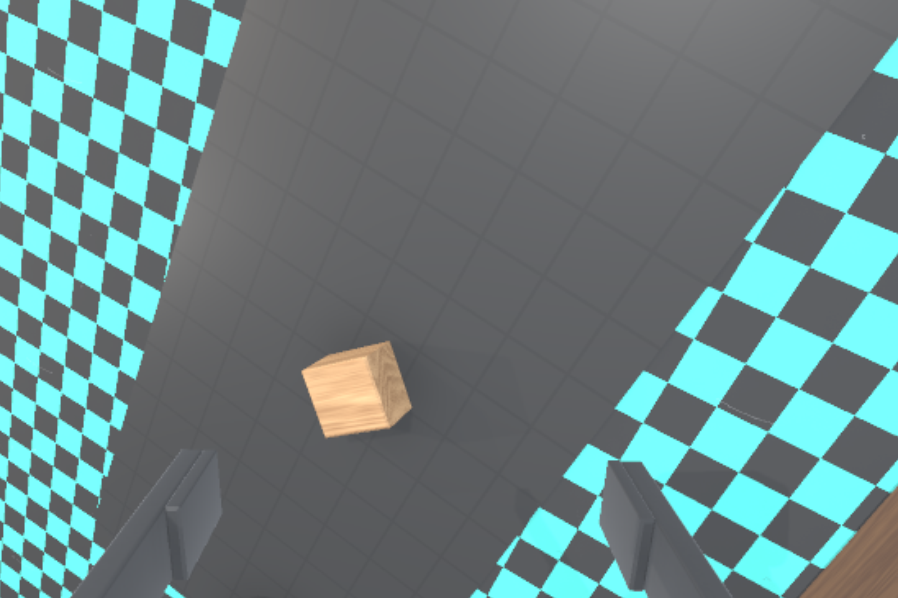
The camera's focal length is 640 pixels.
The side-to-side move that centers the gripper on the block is 1.4 inches left.
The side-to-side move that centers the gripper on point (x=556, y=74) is 2.6 inches right.
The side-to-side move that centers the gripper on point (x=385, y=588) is 0.9 inches left.
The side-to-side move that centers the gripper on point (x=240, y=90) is 4.1 inches left.
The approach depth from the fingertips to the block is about 9.4 inches.
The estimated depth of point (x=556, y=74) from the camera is 12.1 inches.
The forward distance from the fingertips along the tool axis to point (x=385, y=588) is 10.7 inches.
